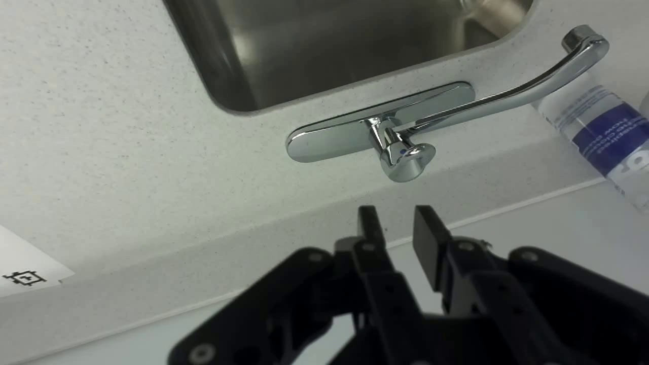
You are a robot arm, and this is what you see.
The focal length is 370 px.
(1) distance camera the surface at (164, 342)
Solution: From where the picture was taken, the surface at (164, 342) is about 50.3 centimetres away.
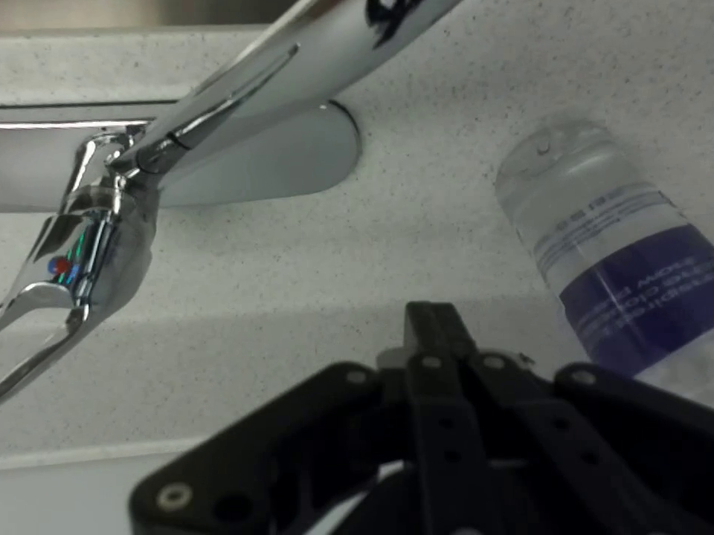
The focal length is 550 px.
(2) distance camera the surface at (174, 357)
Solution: From where the picture was taken, the surface at (174, 357) is about 36.3 centimetres away.
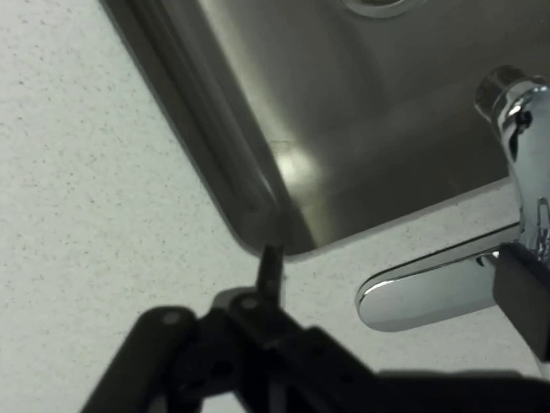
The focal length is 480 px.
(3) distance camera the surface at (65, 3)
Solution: From where the picture was taken, the surface at (65, 3) is about 26.6 centimetres away.
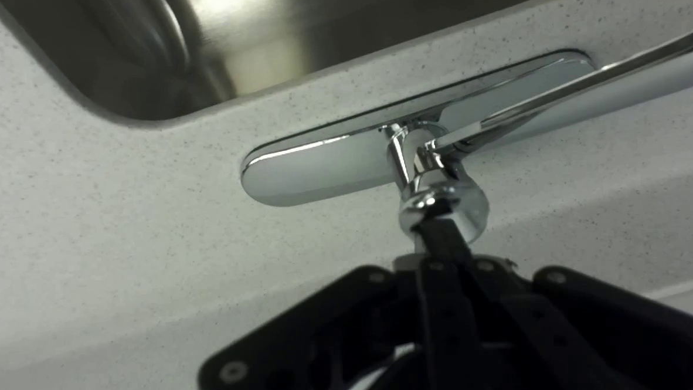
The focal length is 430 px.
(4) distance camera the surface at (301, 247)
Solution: From where the picture was taken, the surface at (301, 247) is about 38.2 centimetres away.
